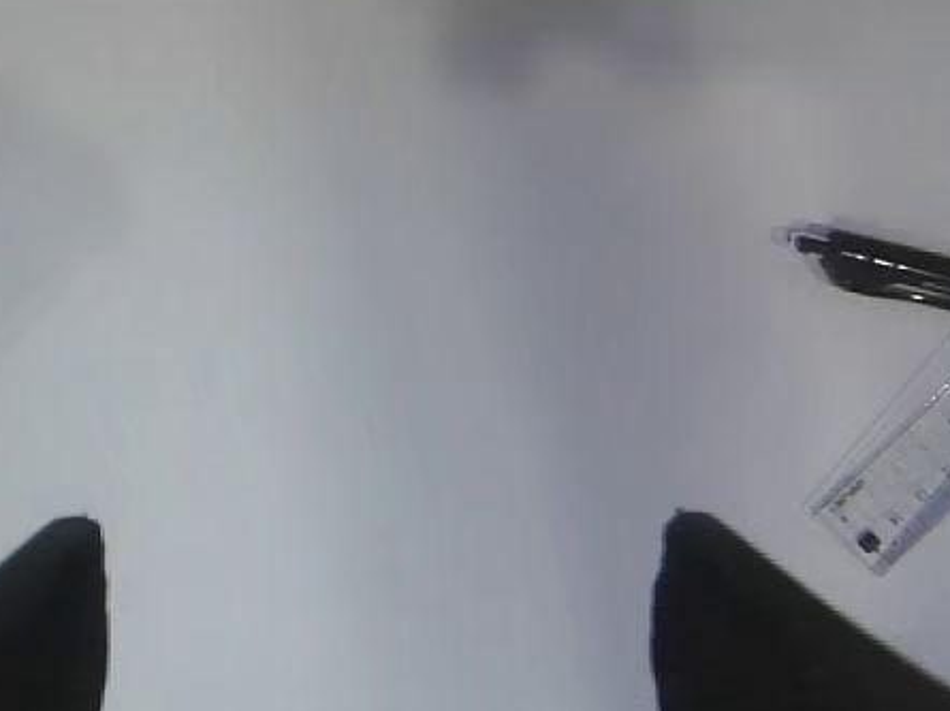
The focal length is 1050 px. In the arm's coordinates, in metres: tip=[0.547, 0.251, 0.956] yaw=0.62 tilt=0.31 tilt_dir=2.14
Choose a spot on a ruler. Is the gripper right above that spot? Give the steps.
Ruler: at (942, 445)
Going straight down, the gripper lands at: (361, 387)
Offset right in the image ≈ 0.167 m
Offset up in the image ≈ -0.015 m
Image right, in the arm's axes = (cos(yaw), sin(yaw)) = (cos(0.62), sin(0.62)) = (0.814, 0.581)
Image up, in the arm's axes = (-sin(yaw), cos(yaw)) = (-0.581, 0.814)
Move = offset right × image right + offset up × image up = 0.167 × (0.814, 0.581) + (-0.015) × (-0.581, 0.814) = (0.145, 0.085) m
Goal = tip + move = (0.547, 0.251) + (0.145, 0.085) = (0.692, 0.336) m
Length of the move = √(0.145² + 0.085²) = 0.168 m
Lined up (within 0.02 m)? 0.168 ≥ 0.02, so no
